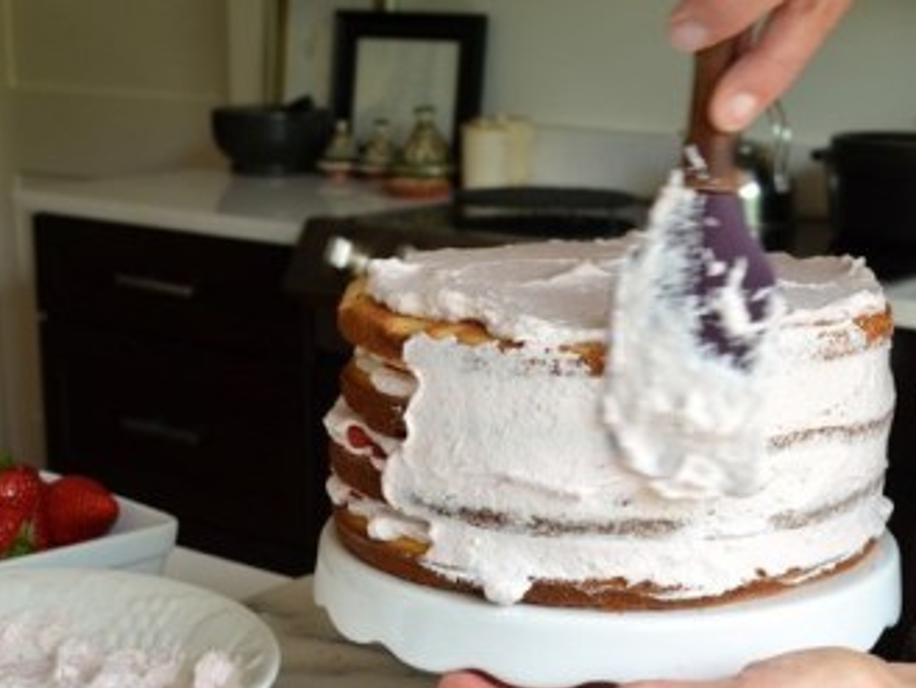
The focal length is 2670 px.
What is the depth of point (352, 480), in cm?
126.7
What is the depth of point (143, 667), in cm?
129.3
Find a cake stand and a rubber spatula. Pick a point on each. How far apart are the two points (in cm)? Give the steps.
Cake stand: at (594, 664), depth: about 121.1 cm
Rubber spatula: at (691, 318), depth: about 116.2 cm
Gap across the image: about 16.0 cm
Depth gap = 121.1 - 116.2 = 4.9 cm
Total distance = sqrt(gap across the image^2 + depth gap^2) = sqrt(16.0^2 + 4.9^2) = 16.7 cm
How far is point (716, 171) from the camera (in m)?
1.192
